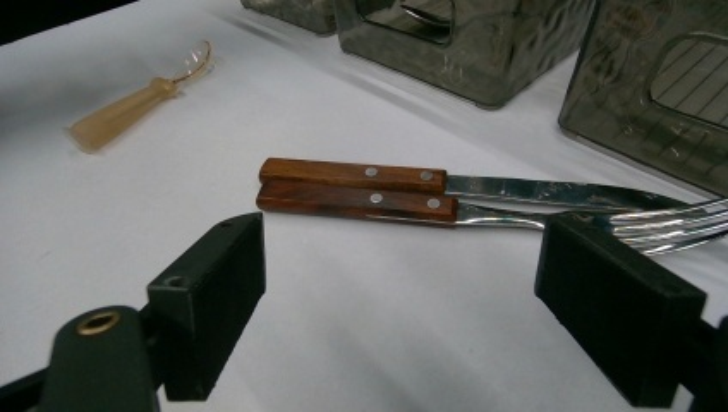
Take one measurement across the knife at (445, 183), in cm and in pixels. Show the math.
Real span ~ 19.5 cm
Edge pixels: (262, 168), (684, 203)
Span in pixels = sqrt((684 - 262)**2 + (203 - 168)**2) = 423 px
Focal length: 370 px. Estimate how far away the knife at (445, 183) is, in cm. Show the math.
Distance from the camera = focal length * real span / span in pixels = 370 * 19.5 / 423 = 17.1 cm
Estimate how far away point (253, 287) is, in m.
0.09
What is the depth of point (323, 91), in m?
0.26
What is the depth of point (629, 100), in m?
0.17
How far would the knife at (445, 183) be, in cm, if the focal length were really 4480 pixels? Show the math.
Distance from the camera = focal length * real span / span in pixels = 4480 * 19.5 / 423 = 206.5 cm
